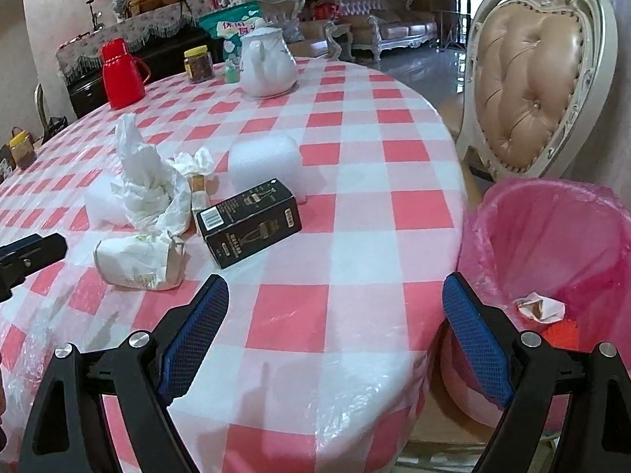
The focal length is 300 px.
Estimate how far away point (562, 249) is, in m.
0.30
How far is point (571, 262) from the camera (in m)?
0.29
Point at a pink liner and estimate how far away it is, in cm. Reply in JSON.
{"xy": [571, 267], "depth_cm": 29.7}
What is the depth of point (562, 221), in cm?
28.5
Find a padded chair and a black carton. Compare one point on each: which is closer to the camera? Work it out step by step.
Padded chair: pixel (528, 83), depth ≈ 45.4 cm
Black carton: pixel (249, 221), depth ≈ 23.5 cm
Comparison: 23.5 < 45.4
Answer: black carton
